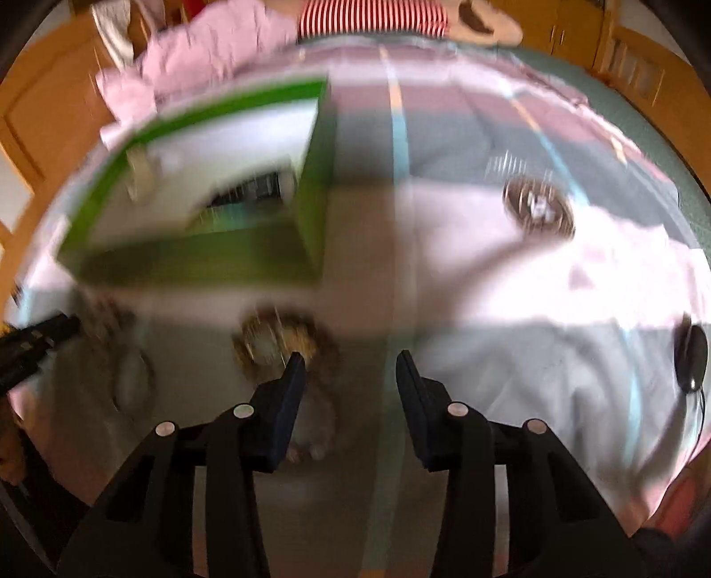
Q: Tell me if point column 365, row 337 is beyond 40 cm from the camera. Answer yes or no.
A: No
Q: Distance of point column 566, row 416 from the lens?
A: 12.3 cm
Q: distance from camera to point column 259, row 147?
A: 27.1 cm
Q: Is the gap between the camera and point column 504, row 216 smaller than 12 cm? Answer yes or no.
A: No
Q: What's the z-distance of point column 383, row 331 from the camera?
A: 16.4 cm
